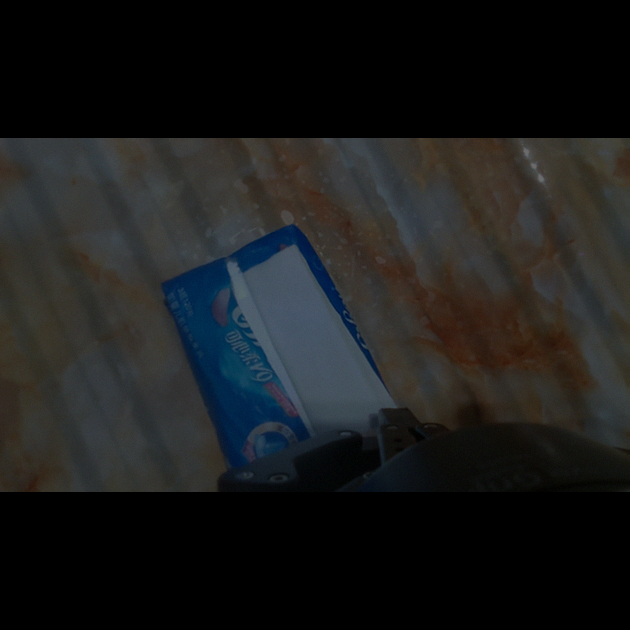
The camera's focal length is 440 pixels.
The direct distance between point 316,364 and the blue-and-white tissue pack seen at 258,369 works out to 3.2 centimeters.
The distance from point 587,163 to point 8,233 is 41.8 centimeters.
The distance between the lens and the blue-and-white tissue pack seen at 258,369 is 24.4 centimeters.
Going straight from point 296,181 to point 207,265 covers 10.3 centimeters.
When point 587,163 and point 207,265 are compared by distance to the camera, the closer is point 207,265.
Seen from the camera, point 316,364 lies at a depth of 24.9 centimeters.
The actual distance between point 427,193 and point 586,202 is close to 12.0 centimeters.
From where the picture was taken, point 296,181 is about 31.8 centimeters away.
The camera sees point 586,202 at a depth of 33.3 centimeters.
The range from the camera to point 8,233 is 30.1 centimeters.
